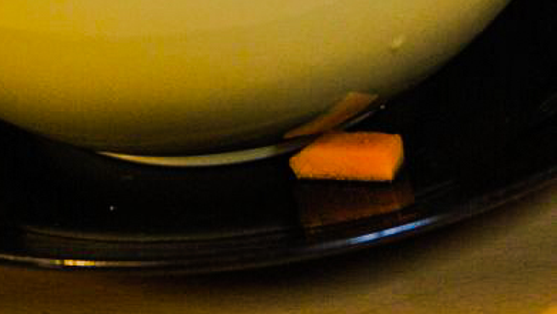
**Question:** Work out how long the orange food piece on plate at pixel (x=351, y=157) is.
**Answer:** 20 mm.

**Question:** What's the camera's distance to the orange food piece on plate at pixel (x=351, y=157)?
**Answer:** 397 mm.

